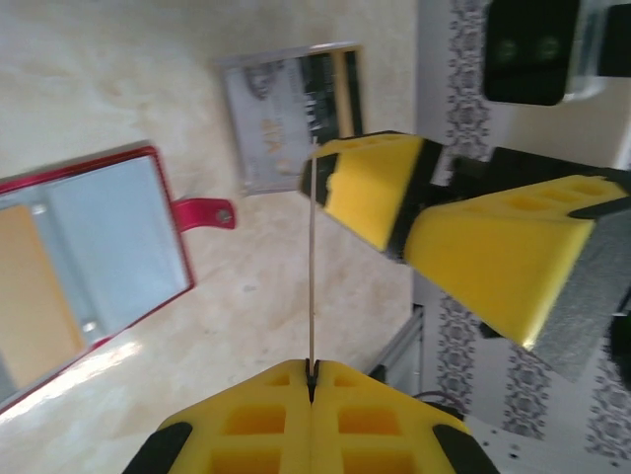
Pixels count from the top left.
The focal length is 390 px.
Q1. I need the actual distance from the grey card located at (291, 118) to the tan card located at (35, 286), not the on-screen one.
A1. 20.5 centimetres

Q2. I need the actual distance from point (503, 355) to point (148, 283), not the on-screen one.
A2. 69.9 centimetres

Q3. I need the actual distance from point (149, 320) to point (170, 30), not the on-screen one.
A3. 19.2 centimetres

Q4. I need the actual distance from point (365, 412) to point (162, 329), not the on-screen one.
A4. 23.1 centimetres

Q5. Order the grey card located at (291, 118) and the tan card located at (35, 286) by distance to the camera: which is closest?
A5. the tan card

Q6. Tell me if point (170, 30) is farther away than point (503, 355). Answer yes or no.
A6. no

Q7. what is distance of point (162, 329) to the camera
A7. 27.0 centimetres

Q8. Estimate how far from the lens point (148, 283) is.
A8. 24.6 centimetres

